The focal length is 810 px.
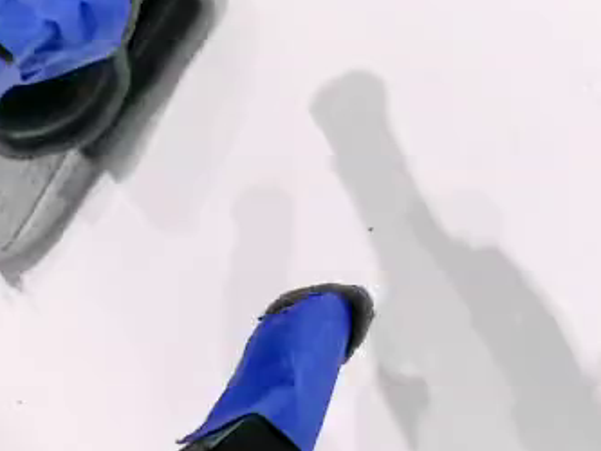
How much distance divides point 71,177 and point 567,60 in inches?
5.39

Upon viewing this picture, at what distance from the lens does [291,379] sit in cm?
11.5

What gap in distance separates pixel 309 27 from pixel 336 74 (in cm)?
1.2

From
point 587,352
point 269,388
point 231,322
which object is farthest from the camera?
point 231,322

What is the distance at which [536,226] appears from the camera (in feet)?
0.51

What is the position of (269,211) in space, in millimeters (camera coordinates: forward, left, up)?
(190, 7, 3)

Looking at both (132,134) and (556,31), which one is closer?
(556,31)

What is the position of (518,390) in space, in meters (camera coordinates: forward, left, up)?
(0.163, -0.044, -0.034)

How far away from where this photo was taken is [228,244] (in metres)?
0.20

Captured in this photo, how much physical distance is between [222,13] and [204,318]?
0.07m

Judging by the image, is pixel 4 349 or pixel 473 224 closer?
pixel 473 224

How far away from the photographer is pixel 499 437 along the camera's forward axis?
0.17m

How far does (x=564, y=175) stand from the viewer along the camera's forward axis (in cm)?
15.0

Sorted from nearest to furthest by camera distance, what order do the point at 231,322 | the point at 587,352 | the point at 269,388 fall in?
the point at 269,388 < the point at 587,352 < the point at 231,322

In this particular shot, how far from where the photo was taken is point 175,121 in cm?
20.1

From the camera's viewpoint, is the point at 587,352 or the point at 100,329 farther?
the point at 100,329

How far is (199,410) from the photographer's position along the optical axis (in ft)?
0.71

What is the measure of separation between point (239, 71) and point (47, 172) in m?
0.07

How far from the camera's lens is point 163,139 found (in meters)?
0.20

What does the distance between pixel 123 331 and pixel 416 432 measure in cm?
8.9

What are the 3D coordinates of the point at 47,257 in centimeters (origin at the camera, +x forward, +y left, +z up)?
(24.1, 7.0, -0.9)

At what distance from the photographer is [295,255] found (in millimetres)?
190
